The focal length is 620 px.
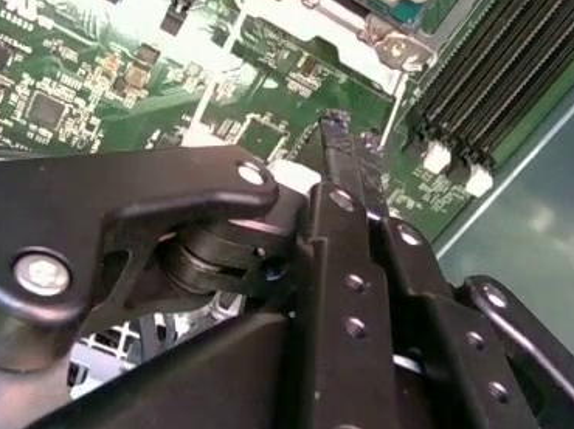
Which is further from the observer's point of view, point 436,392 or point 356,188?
point 356,188

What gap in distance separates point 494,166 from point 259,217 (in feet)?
0.468

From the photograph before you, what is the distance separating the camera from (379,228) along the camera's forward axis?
0.127 m

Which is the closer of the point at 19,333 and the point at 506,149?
the point at 19,333

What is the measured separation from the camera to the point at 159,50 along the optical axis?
213 mm

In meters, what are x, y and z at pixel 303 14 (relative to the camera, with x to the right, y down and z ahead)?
(0.005, -0.065, 0.199)

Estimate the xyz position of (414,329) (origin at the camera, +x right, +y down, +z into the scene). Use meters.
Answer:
(0.021, 0.019, 0.101)

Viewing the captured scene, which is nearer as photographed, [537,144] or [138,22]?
[138,22]

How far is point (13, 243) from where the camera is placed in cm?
7.1

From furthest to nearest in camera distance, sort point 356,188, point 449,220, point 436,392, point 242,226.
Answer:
1. point 449,220
2. point 356,188
3. point 242,226
4. point 436,392

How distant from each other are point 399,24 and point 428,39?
13 mm

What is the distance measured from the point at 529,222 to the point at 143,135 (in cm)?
14.6

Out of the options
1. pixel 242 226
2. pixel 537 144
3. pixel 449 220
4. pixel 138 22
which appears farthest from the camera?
pixel 449 220

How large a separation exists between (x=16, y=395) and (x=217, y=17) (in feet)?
0.540

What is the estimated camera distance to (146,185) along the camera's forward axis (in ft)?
0.316

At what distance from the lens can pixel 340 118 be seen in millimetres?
168

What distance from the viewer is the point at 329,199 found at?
0.121 m

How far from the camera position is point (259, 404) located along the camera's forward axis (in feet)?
0.238

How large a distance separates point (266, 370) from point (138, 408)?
0.019 meters

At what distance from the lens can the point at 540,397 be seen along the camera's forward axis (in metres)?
0.106

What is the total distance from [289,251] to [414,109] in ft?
0.424

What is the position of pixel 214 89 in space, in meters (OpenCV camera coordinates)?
(-0.026, -0.046, 0.222)

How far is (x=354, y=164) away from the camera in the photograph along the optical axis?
0.147 meters
